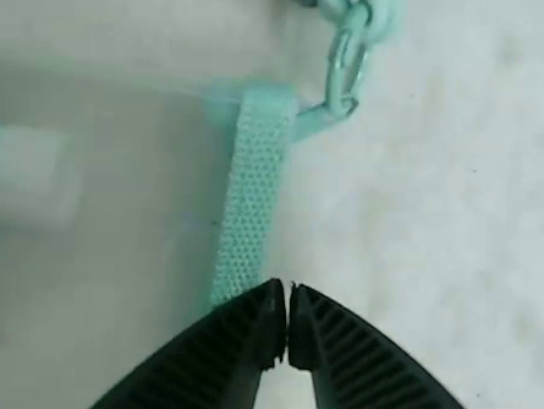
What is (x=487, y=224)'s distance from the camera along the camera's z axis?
0.517ft

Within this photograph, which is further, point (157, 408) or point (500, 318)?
point (500, 318)

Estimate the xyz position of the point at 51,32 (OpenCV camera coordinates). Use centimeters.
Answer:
(-5.4, -4.2, 14.5)

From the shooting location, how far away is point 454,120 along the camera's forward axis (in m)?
0.153

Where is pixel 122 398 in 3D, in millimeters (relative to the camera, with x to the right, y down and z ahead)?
(-26, 34, 99)

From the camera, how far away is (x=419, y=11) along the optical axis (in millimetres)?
148

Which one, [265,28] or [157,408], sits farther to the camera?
[265,28]

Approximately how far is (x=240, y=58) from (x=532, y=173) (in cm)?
8.9

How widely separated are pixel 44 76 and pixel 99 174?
27 mm

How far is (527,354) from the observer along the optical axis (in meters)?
0.164

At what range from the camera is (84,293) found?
154 mm

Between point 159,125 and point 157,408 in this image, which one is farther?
point 159,125

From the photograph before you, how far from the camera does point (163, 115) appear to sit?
14.9cm

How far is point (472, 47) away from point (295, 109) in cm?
5.5

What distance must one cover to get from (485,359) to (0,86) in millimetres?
155

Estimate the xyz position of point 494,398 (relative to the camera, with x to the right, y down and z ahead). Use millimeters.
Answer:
(70, 61, 166)

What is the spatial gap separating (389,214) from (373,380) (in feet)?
0.217

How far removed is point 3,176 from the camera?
0.123 metres

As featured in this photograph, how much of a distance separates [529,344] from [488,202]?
48 mm

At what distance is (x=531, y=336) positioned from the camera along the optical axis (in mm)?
163

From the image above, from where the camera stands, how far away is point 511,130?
153 mm
